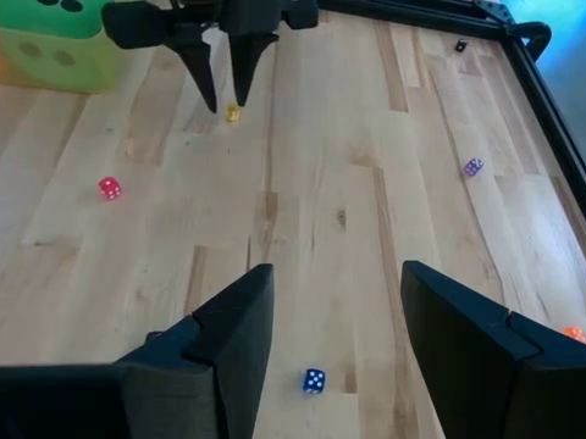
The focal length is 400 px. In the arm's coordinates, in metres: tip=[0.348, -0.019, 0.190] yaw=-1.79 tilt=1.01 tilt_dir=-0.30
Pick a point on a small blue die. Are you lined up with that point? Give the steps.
Small blue die: at (314, 383)
Where the gripper would land if lowered vertically: (282, 419)
Error right in the picture ≈ 0.020 m
Error up in the picture ≈ 0.022 m
Picture right, in the arm's axes = (cos(yaw), sin(yaw)) = (cos(-1.79), sin(-1.79)) = (-0.217, -0.976)
Picture up, in the arm's axes = (-sin(yaw), cos(yaw)) = (0.976, -0.217)
Move = error right × picture right + error up × picture up = 0.020 × (-0.217, -0.976) + 0.022 × (0.976, -0.217) = (0.017, -0.024) m
Goal = tip + move = (0.348, -0.019) + (0.017, -0.024) = (0.365, -0.043) m
Distance to move = √(0.017² + (-0.024)²) = 0.029 m
Lined up (within 0.02 m)? 0.029 ≥ 0.02, so no
